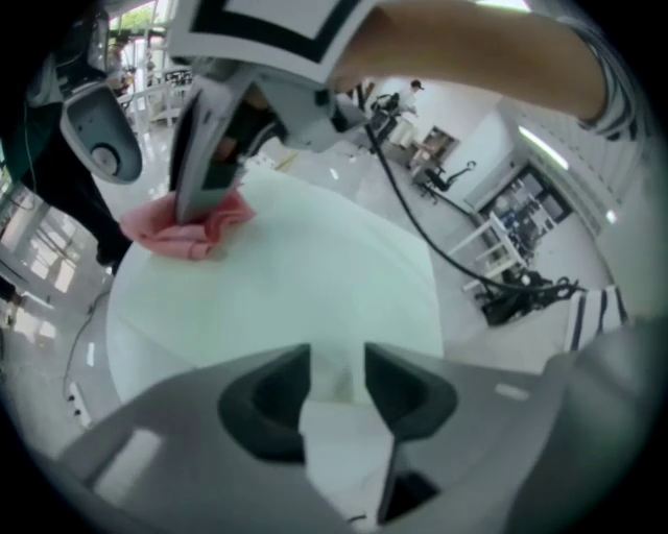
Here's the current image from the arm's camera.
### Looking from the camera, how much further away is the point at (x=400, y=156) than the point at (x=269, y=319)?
Roughly 2665 mm.

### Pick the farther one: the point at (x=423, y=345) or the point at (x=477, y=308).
Farther: the point at (x=477, y=308)

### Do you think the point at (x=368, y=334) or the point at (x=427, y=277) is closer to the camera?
The point at (x=368, y=334) is closer.

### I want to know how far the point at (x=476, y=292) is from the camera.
Depth: 1763 mm.

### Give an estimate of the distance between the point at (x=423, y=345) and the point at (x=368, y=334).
About 76 mm apart.

